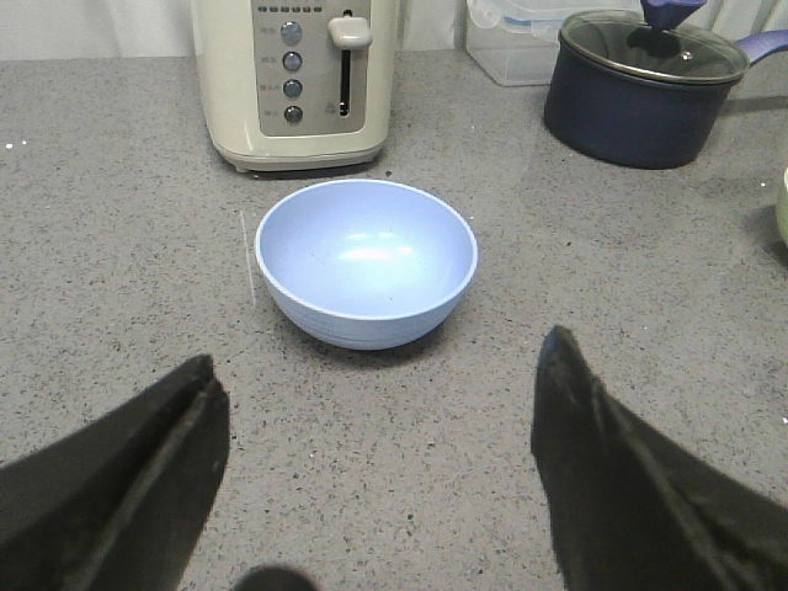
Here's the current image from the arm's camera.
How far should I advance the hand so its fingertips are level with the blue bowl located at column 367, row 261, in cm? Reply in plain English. The approach-axis offset between the TCP and the blue bowl located at column 367, row 261 is 29.4 cm.
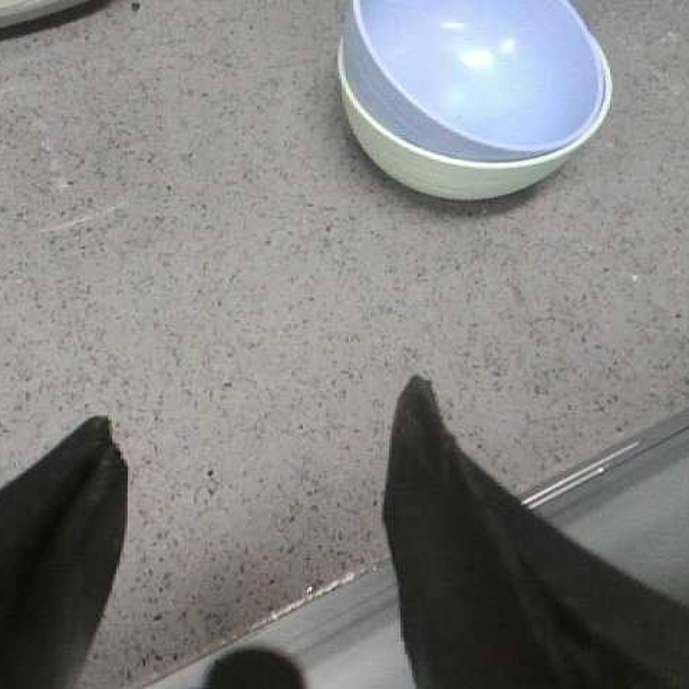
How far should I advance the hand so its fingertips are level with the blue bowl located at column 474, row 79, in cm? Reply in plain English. The approach-axis offset between the TCP and the blue bowl located at column 474, row 79 is 32.4 cm.
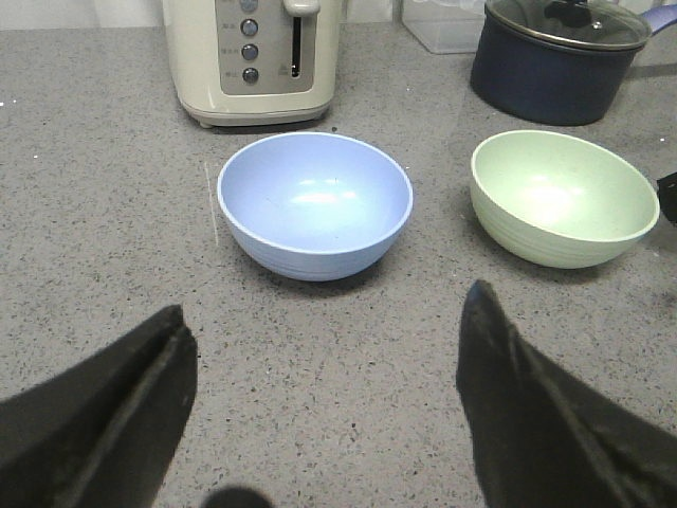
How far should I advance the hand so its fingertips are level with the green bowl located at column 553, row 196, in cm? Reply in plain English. The approach-axis offset between the TCP and the green bowl located at column 553, row 196 is 32.1 cm.
